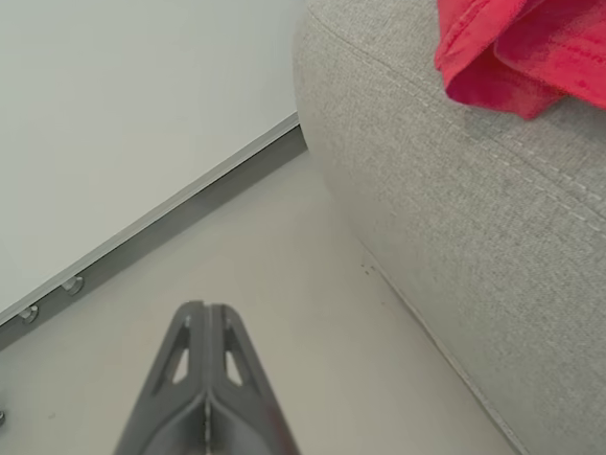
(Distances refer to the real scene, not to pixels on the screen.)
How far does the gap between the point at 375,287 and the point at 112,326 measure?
37.5 centimetres

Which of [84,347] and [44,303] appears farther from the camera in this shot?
[44,303]

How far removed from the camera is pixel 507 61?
20.6cm

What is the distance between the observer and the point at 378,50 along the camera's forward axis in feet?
0.985

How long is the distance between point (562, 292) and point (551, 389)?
0.159 ft

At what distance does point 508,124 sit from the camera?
22.9 cm

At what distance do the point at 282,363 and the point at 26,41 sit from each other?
452 millimetres

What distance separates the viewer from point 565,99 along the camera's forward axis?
0.699 ft

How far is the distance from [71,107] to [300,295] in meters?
0.355

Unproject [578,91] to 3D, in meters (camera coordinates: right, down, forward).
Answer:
(0.088, -0.044, 0.191)

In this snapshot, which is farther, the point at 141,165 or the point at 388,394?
the point at 141,165

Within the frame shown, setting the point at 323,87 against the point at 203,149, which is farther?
the point at 203,149

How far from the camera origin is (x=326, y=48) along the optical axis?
0.344 m

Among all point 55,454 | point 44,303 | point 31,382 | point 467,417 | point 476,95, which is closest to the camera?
point 476,95

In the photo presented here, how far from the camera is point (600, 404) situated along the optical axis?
8.03 inches

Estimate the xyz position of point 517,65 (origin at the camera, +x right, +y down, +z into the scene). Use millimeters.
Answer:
(74, -57, 206)

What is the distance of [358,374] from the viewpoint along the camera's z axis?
496 millimetres

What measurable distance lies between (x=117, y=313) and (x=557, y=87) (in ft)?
2.082

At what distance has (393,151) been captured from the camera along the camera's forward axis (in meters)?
0.288

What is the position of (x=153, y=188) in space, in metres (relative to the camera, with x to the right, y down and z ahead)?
(-0.206, -0.056, 0.693)

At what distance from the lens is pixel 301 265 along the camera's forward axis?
61.6cm

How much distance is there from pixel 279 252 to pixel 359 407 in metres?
0.230

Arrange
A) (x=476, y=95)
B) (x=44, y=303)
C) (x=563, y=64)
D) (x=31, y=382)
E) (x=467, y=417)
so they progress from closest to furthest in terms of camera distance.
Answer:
(x=563, y=64) < (x=476, y=95) < (x=467, y=417) < (x=31, y=382) < (x=44, y=303)
